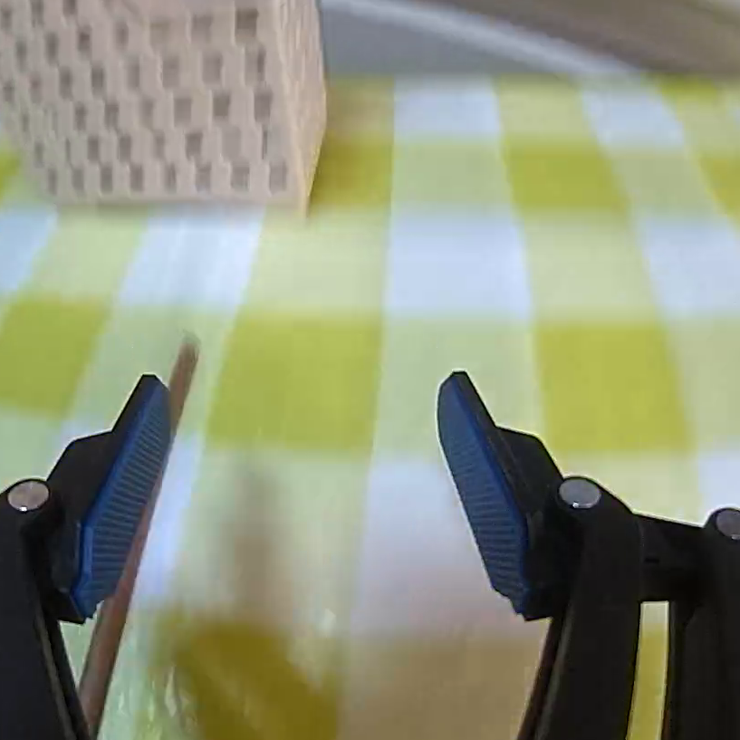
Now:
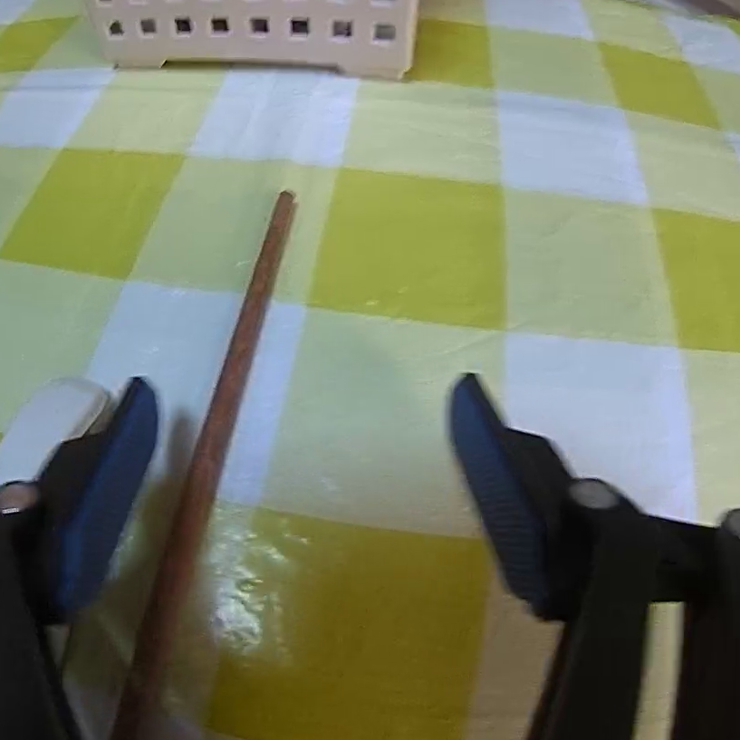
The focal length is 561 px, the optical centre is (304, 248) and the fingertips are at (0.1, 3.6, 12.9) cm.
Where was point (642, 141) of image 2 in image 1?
[535, 246]
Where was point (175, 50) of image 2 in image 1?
[103, 197]
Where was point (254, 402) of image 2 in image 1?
[163, 525]
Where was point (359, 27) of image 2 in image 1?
[254, 171]
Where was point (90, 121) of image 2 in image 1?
[36, 268]
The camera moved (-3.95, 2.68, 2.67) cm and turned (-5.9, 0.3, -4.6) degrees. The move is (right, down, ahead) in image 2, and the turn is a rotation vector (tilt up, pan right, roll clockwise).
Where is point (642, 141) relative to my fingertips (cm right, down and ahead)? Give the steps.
Match in image 1: (535, 246)
Lens distortion: too large to triangulate
Estimated depth ≈ 19.2 cm
Right of the camera ≈ 13.5 cm
Down from the camera ≈ -4.3 cm
From the fingertips = (right, down, depth) - fingertips = (13.5, -4.3, 19.2) - (0.1, 3.6, 12.9) = (13.4, -7.9, 6.3) cm
Between the fingers? no
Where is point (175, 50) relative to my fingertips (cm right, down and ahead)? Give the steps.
Match in image 1: (103, 197)
Lens distortion: too large to triangulate
Estimated depth ≈ 22.9 cm
Right of the camera ≈ -5.6 cm
Down from the camera ≈ -8.6 cm
From the fingertips = (right, down, depth) - fingertips = (-5.6, -8.6, 22.9) - (0.1, 3.6, 12.9) = (-5.7, -12.2, 10.0) cm
Between the fingers? no
